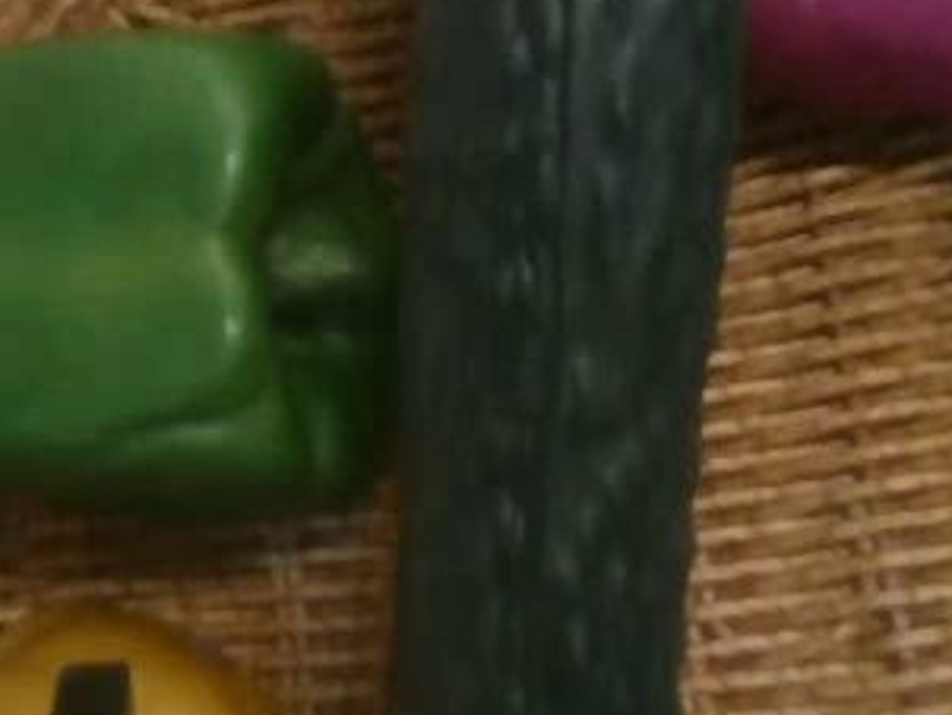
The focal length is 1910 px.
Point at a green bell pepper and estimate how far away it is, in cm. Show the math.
Position in the image: (93, 279)
Edge pixels: (90, 39), (90, 504)
Apparent span = 504 - 39 = 465 px
Real span ≈ 6.2 cm
Depth = focal length · real span / apparent span = 1910 · 6.2 / 465 = 25.5 cm
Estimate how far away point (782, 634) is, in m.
0.265
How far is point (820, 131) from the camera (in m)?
0.279
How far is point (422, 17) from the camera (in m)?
0.224
